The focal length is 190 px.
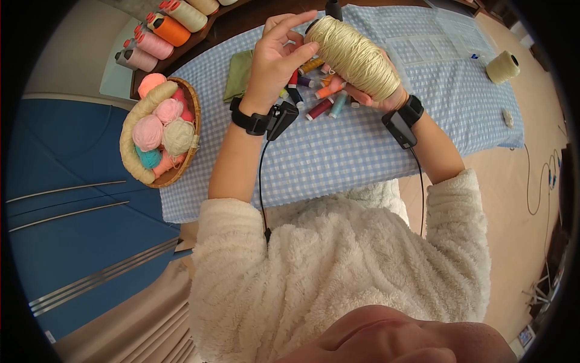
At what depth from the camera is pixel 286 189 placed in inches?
14.82

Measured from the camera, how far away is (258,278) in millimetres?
202

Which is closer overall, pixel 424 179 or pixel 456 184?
pixel 456 184

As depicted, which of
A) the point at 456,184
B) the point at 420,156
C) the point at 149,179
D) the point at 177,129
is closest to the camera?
the point at 456,184

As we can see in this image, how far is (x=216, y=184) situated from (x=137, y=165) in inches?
10.12

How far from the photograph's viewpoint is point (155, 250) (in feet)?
2.82

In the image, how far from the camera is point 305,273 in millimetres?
218

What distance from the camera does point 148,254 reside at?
82.4 centimetres

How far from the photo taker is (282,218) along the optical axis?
1.947 ft

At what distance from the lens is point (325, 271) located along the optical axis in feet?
0.76

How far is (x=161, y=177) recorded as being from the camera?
16.43 inches

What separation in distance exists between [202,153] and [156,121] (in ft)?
0.48

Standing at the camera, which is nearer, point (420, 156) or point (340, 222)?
point (420, 156)

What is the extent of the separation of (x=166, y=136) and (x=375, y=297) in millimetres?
428

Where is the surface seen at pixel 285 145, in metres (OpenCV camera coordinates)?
(-0.010, -0.092, 0.366)

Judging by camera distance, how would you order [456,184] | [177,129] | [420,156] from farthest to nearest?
1. [177,129]
2. [420,156]
3. [456,184]

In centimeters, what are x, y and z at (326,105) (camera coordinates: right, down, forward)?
(6.9, -16.4, 32.5)

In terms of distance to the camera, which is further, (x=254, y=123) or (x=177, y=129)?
(x=177, y=129)

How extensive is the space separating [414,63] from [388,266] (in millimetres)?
415

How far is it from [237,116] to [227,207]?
0.472 feet

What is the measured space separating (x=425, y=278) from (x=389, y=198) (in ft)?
1.21

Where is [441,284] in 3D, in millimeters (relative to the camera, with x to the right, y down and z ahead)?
(182, 113, 147)

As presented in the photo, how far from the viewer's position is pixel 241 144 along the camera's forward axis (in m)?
0.26
